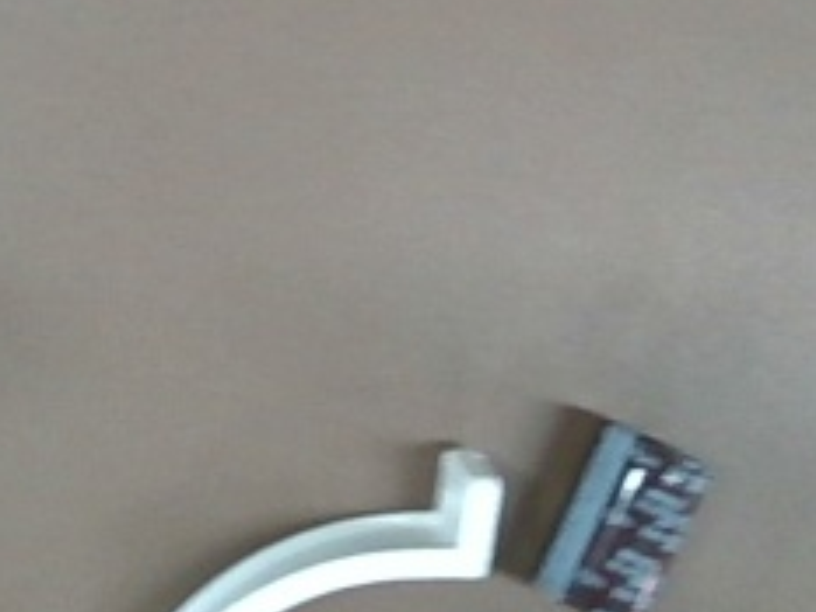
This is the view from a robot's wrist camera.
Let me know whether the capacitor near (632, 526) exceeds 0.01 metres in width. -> Yes.
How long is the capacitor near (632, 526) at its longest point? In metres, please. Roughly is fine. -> 0.05
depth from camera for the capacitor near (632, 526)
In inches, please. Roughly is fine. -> 14
